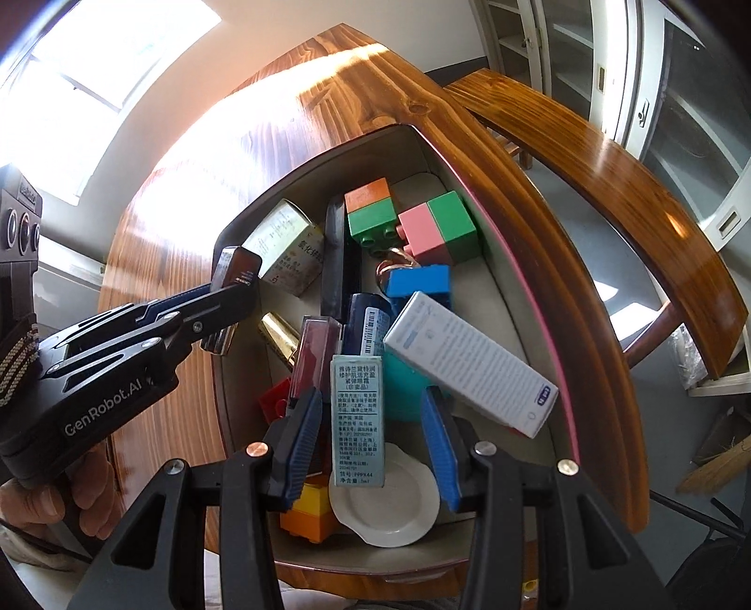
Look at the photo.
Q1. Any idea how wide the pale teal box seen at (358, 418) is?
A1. 1.0 inches

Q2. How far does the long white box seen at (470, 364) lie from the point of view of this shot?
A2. 4.0 inches

